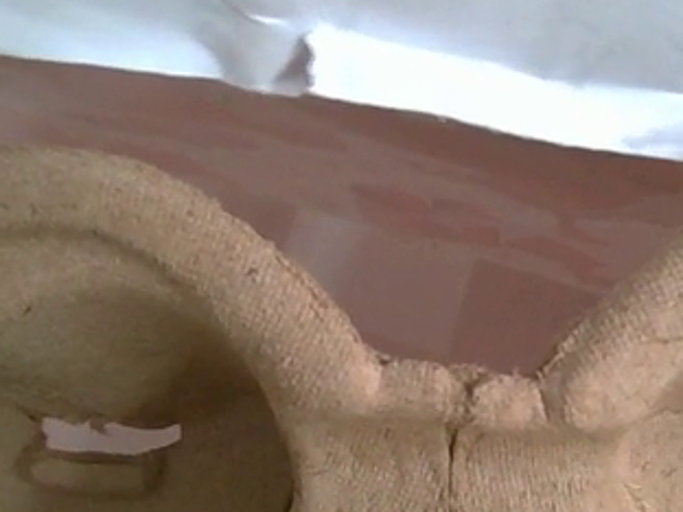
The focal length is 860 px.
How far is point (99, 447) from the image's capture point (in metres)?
0.105

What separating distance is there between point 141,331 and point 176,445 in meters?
0.023

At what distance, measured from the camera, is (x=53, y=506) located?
0.103 m

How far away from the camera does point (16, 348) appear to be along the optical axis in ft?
0.284

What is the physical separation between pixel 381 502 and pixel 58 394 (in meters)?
0.044

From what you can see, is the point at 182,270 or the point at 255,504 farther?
the point at 255,504

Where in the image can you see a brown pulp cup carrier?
[51, 281]

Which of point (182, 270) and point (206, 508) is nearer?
point (182, 270)

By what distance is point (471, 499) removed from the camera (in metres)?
0.070

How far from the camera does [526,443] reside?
0.070 m

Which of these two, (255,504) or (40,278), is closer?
(40,278)

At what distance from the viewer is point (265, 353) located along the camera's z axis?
70 mm

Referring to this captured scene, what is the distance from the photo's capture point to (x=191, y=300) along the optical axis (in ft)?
0.241

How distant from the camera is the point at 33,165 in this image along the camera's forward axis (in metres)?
0.072

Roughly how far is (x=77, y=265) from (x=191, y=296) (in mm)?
11

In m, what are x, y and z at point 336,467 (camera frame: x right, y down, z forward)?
(0.000, 0.018, 0.072)

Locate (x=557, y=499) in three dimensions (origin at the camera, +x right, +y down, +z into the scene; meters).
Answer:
(0.018, 0.021, 0.070)

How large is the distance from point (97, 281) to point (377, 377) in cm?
2.6
